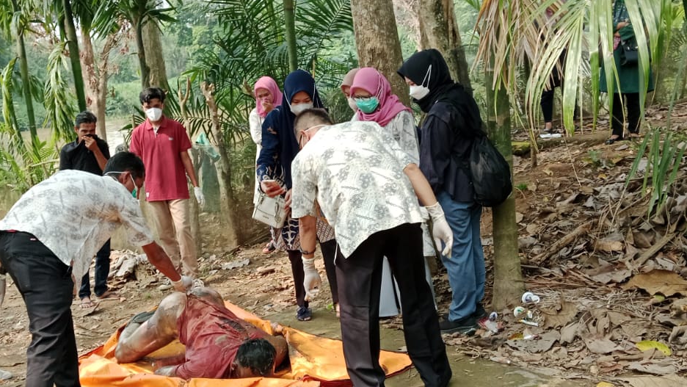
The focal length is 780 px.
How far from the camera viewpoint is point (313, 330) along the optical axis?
17.8 ft

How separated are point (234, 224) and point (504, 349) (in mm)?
4304

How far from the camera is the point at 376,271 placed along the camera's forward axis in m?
3.93

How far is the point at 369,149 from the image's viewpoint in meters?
3.93

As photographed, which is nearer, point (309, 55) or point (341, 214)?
point (341, 214)

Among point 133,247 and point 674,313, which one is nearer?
point 674,313

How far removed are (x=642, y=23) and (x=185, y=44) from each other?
41658 millimetres

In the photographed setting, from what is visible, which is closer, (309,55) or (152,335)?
(152,335)

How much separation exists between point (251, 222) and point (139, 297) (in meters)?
1.76

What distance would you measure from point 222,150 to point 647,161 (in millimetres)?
4131

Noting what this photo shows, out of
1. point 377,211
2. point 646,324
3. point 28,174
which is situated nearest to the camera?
point 377,211

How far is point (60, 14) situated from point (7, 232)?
541 centimetres

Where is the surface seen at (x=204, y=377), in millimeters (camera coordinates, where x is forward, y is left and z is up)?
(4276, 782, -1036)

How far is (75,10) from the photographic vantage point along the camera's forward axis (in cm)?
841

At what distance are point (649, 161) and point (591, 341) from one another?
1726 mm

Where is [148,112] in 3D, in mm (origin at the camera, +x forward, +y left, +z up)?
(6750, 1719, 712)

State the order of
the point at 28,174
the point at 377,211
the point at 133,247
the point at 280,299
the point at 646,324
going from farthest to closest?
the point at 28,174 → the point at 133,247 → the point at 280,299 → the point at 646,324 → the point at 377,211

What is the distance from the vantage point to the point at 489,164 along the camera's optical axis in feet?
15.7

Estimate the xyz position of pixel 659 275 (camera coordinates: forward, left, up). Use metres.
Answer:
(5.14, -2.01, -0.53)

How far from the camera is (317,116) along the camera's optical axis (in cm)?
432

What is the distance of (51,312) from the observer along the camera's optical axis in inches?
138

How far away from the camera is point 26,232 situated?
3.49m

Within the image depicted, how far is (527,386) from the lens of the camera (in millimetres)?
4099
